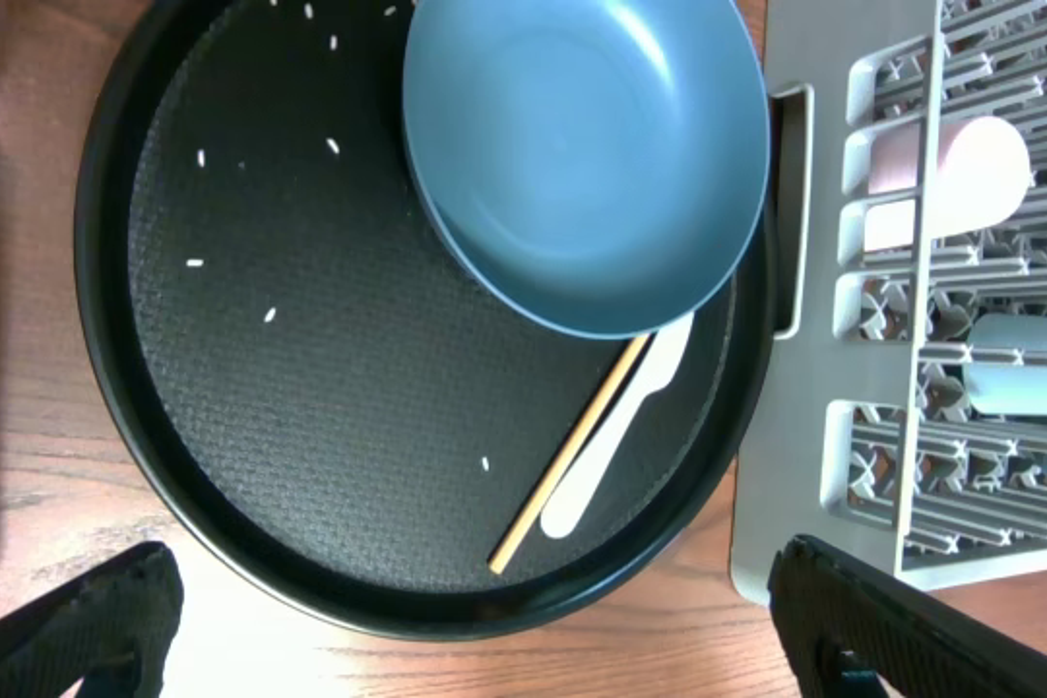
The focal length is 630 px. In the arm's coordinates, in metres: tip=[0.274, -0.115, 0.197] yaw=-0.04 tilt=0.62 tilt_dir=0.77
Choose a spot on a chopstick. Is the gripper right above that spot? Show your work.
Chopstick: pixel (543, 491)
Spot straight below the gripper: (273, 416)
Gap right in the picture ≈ 0.137 m
Gap up in the picture ≈ -0.046 m
Picture right, in the arm's axes = (cos(yaw), sin(yaw)) = (cos(-0.04), sin(-0.04)) = (0.999, -0.040)
Picture up, in the arm's axes = (-sin(yaw), cos(yaw)) = (0.040, 0.999)
Move = gap right · picture right + gap up · picture up = 0.137 · (0.999, -0.040) + (-0.046) · (0.040, 0.999) = (0.135, -0.051) m
New position = tip + move = (0.274, -0.115) + (0.135, -0.051) = (0.409, -0.166) m
Distance to move = √(0.135² + (-0.051)²) = 0.144 m
Lined up (within 0.02 m)? 0.144 ≥ 0.02, so no
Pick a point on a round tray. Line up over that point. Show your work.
Round tray: pixel (346, 404)
Spot straight below the gripper: (273, 416)
Gap right in the picture ≈ 0.033 m
Gap up in the picture ≈ 0.004 m
Picture right, in the arm's axes = (cos(yaw), sin(yaw)) = (cos(-0.04), sin(-0.04)) = (0.999, -0.040)
Picture up, in the arm's axes = (-sin(yaw), cos(yaw)) = (0.040, 0.999)
Move = gap right · picture right + gap up · picture up = 0.033 · (0.999, -0.040) + 0.004 · (0.040, 0.999) = (0.033, 0.003) m
New position = tip + move = (0.274, -0.115) + (0.033, 0.003) = (0.307, -0.112) m
Distance to move = √(0.033² + 0.003²) = 0.033 m
Lined up already (within 0.02 m)? 0.033 ≥ 0.02, so no
